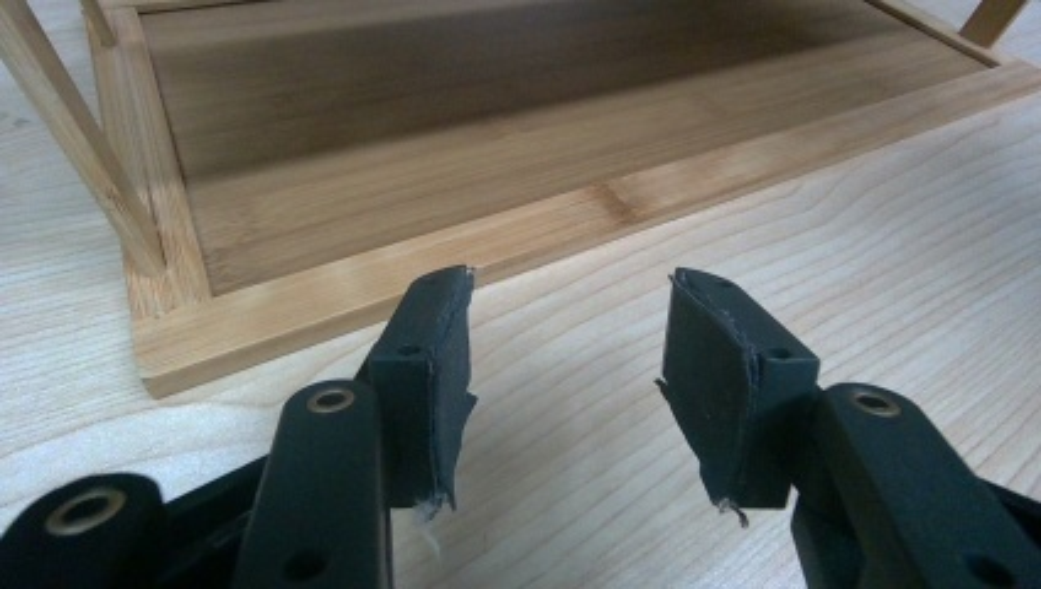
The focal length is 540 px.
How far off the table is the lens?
5 inches
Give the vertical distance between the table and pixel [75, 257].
0 inches
